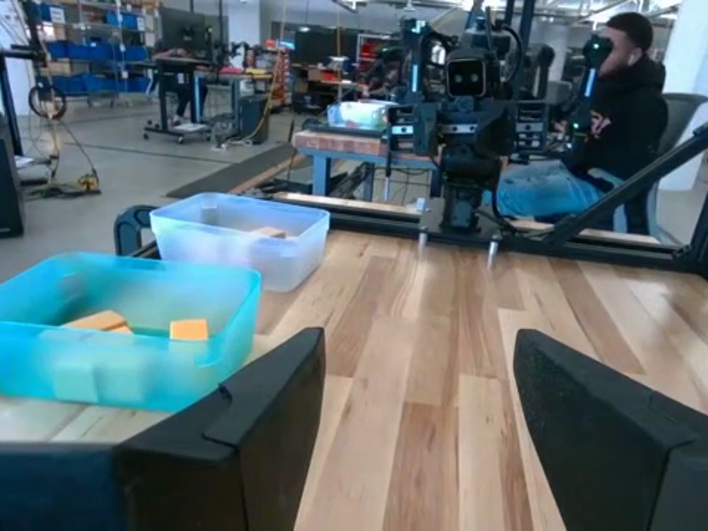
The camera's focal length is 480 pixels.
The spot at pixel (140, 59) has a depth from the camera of 469 centimeters.
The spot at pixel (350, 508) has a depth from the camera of 28 centimeters.
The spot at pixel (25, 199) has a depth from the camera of 361 centimeters.
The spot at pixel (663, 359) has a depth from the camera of 45 centimeters.
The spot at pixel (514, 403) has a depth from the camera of 38 centimeters.
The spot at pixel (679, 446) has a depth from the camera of 6 centimeters.
